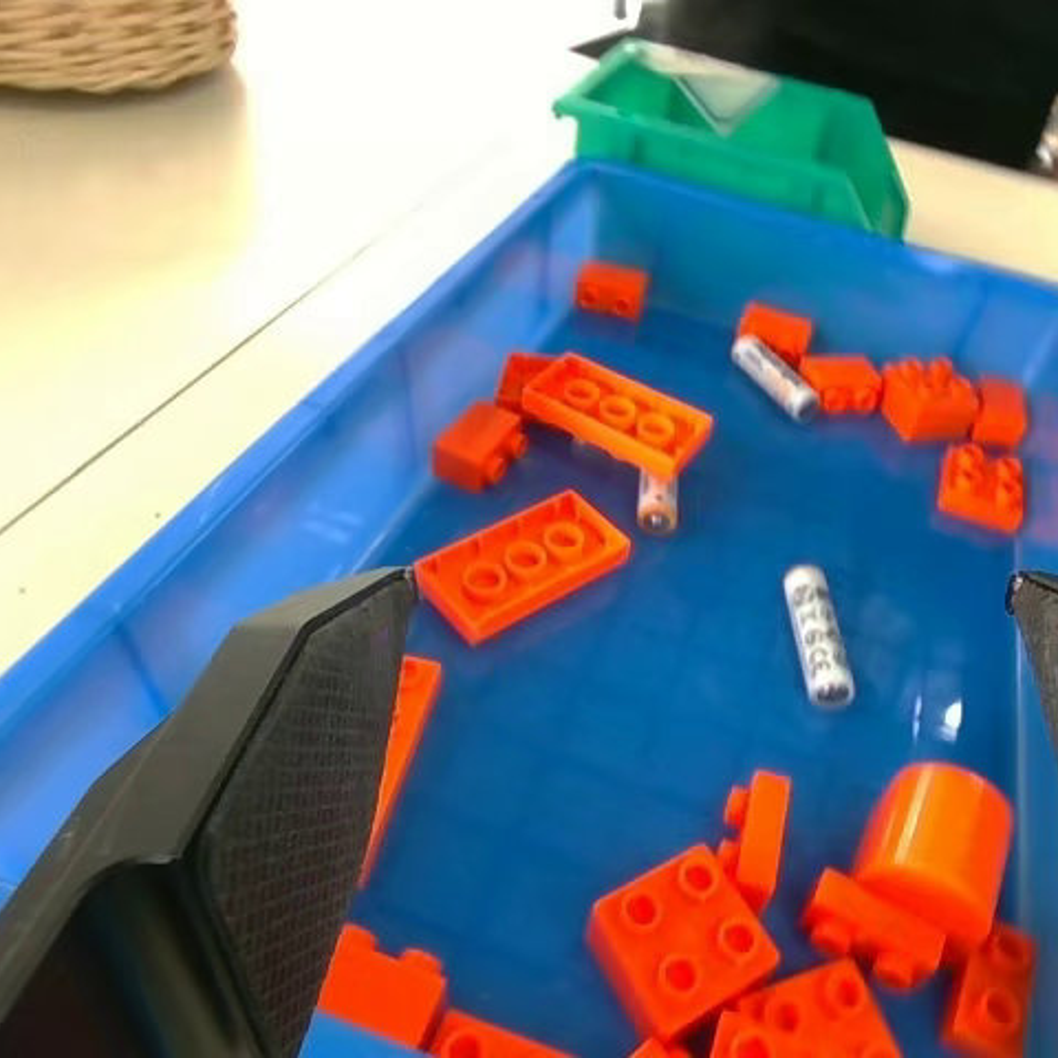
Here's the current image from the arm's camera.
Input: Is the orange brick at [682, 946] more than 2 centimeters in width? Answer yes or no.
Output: Yes.
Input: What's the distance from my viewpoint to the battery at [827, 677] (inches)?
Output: 9.5 inches.
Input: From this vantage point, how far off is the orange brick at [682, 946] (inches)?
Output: Approximately 7.1 inches.
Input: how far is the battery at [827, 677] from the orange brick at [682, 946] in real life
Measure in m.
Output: Estimated: 0.088 meters.
